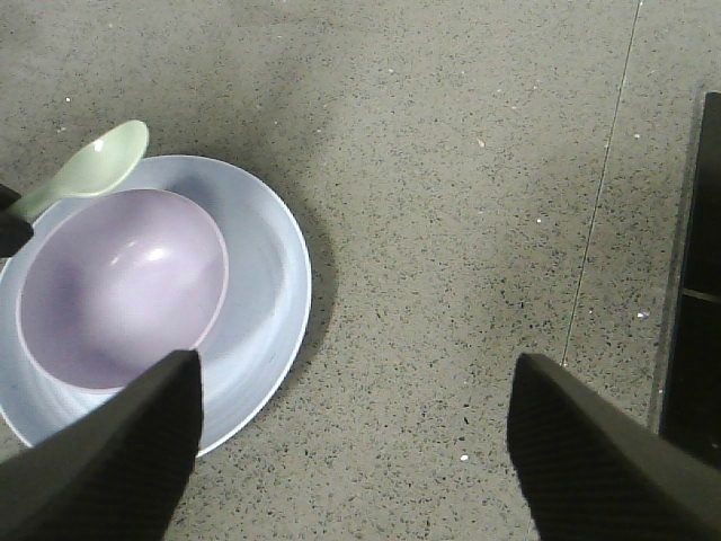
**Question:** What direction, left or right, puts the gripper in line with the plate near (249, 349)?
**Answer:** left

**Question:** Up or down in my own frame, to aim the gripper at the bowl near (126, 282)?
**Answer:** down

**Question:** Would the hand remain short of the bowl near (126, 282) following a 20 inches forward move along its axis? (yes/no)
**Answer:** no

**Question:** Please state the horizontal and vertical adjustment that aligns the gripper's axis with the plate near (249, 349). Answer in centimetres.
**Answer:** left 7.2 centimetres / down 12.2 centimetres

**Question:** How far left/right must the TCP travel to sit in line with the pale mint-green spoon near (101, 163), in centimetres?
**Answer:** left 13.6 centimetres

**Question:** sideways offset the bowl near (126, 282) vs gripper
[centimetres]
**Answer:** left 16.4 centimetres

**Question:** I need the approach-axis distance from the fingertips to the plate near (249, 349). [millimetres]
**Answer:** roughly 224 millimetres

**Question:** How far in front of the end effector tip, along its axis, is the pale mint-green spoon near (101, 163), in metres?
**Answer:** roughly 0.195 metres

